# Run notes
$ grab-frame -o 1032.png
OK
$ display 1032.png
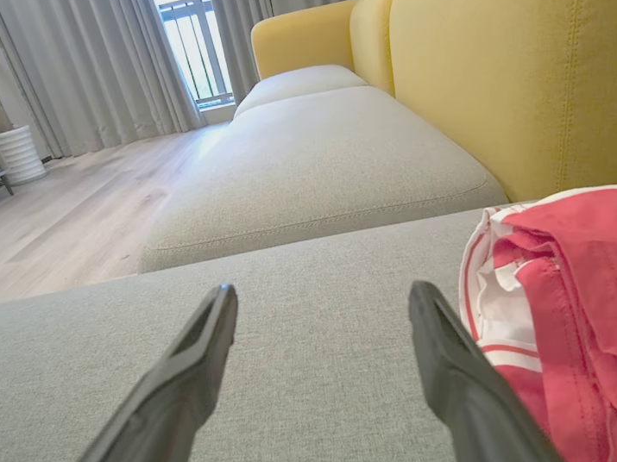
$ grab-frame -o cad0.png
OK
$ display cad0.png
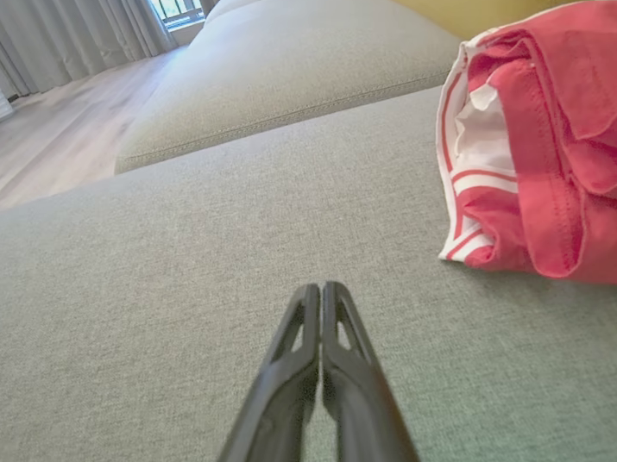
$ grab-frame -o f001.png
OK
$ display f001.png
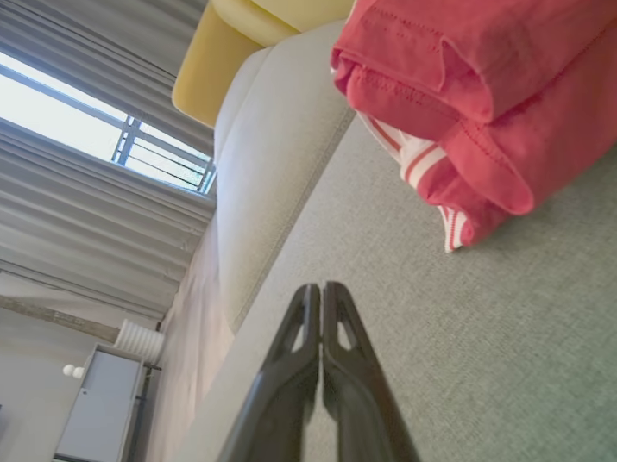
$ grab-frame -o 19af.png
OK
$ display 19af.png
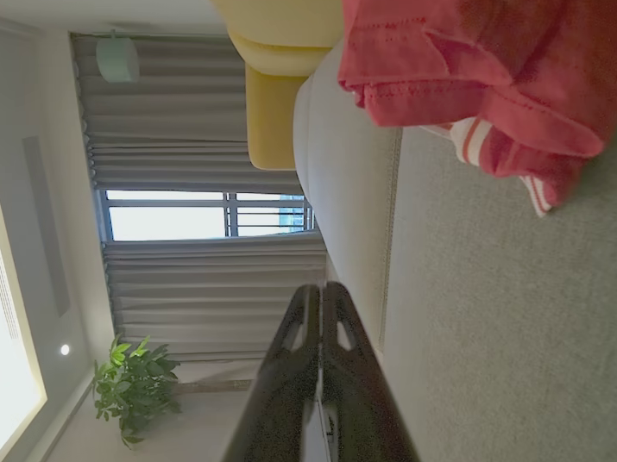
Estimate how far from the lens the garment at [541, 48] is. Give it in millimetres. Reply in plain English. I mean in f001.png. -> Around 124 mm.
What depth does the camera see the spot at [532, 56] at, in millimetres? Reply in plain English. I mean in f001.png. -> I'd say 125 mm.
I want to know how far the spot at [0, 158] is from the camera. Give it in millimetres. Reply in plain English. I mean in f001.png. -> About 3423 mm from the camera.
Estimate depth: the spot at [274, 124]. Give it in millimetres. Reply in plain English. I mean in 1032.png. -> Maybe 1100 mm.
